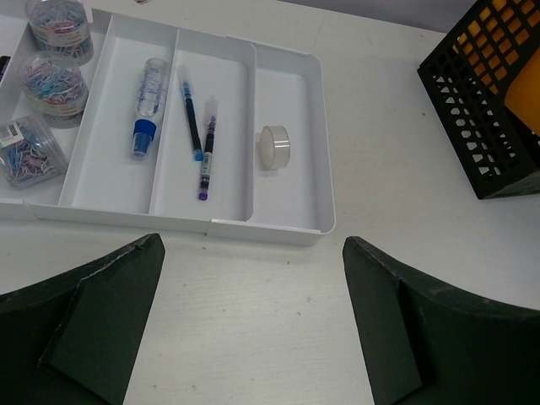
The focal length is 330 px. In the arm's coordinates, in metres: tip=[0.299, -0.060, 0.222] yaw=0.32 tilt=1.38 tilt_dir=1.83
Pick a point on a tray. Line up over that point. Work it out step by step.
Tray: at (291, 229)
Going straight down, the gripper lands at: (200, 316)
Error right in the picture ~ 0.080 m
Error up in the picture ~ 0.083 m
Picture right, in the arm's axes = (cos(yaw), sin(yaw)) = (cos(0.32), sin(0.32)) = (0.949, 0.315)
Picture up, in the arm's axes = (-sin(yaw), cos(yaw)) = (-0.315, 0.949)
Move = error right * picture right + error up * picture up = 0.080 * (0.949, 0.315) + 0.083 * (-0.315, 0.949) = (0.050, 0.104) m
Target = tip + move = (0.299, -0.060) + (0.050, 0.104) = (0.349, 0.044) m
Distance to move = sqrt(0.050**2 + 0.104**2) = 0.115 m
Lined up to begin with (within 0.02 m)? 0.115 >= 0.02, so no
